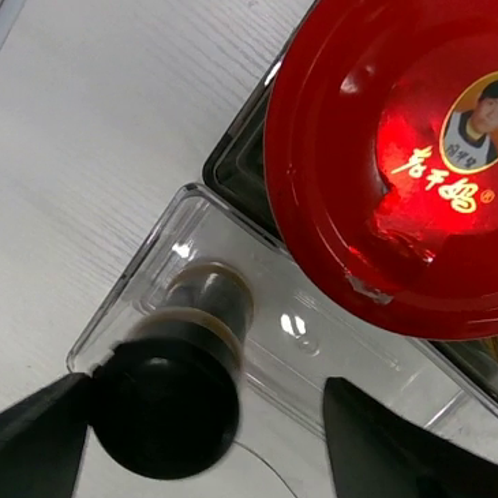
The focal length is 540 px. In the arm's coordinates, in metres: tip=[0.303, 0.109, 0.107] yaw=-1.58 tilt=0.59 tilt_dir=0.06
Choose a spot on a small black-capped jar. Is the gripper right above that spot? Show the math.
Small black-capped jar: pixel (167, 409)
Where the gripper would land: (206, 385)
Gap right in the picture ≈ -0.009 m
Gap up in the picture ≈ 0.000 m
Picture right, in the arm's axes = (cos(yaw), sin(yaw)) = (cos(-1.58), sin(-1.58)) = (-0.009, -1.000)
Picture up, in the arm's axes = (-sin(yaw), cos(yaw)) = (1.000, -0.009)
Move = gap right × picture right + gap up × picture up = -0.009 × (-0.009, -1.000) + 0.000 × (1.000, -0.009) = (0.000, 0.009) m
Goal = tip + move = (0.303, 0.109) + (0.000, 0.009) = (0.303, 0.118) m
Distance to move = √(0.000² + 0.009²) = 0.009 m
Lined up (within 0.02 m)? 0.009 < 0.02, so yes
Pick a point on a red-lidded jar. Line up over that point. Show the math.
Red-lidded jar: pixel (472, 139)
Where the gripper would land: (206, 385)
Gap right in the picture ≈ 0.045 m
Gap up in the picture ≈ 0.063 m
Picture right, in the arm's axes = (cos(yaw), sin(yaw)) = (cos(-1.58), sin(-1.58)) = (-0.009, -1.000)
Picture up, in the arm's axes = (-sin(yaw), cos(yaw)) = (1.000, -0.009)
Move = gap right × picture right + gap up × picture up = 0.045 × (-0.009, -1.000) + 0.063 × (1.000, -0.009) = (0.063, -0.046) m
Goal = tip + move = (0.303, 0.109) + (0.063, -0.046) = (0.366, 0.063) m
Distance to move = √(0.063² + (-0.046)²) = 0.078 m
Lined up before moving (within 0.02 m)? 0.078 ≥ 0.02, so no
